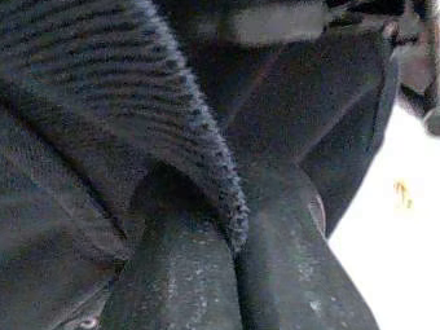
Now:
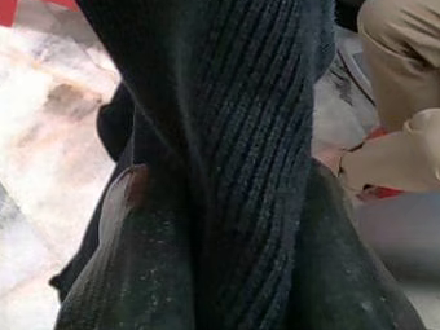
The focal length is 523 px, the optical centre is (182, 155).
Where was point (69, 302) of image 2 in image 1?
on the gripper
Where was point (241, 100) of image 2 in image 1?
moved
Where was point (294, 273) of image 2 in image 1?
on the gripper
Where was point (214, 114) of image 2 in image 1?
moved
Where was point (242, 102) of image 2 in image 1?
moved
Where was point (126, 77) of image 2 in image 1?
on the gripper
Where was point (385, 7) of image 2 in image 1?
out of view
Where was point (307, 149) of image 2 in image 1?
on the gripper
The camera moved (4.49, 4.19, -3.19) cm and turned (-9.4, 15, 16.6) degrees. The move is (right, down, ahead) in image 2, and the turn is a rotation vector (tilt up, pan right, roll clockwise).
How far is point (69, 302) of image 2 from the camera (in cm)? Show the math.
In image 1: it moves with the camera, so can't triangulate
Depth ≈ 6.2 cm
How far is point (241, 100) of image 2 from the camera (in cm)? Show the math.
In image 1: it moved, so can't triangulate
Depth ≈ 6.2 cm
